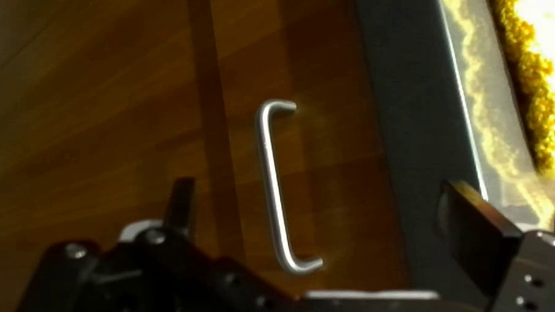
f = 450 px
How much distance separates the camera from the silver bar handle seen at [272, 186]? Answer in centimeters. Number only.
24.6
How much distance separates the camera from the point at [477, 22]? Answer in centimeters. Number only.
25.4
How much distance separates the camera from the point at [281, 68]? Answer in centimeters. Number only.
28.3
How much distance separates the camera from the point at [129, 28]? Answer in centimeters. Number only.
39.7
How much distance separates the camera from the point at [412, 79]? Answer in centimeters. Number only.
22.0
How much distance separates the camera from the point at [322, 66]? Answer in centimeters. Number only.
26.4
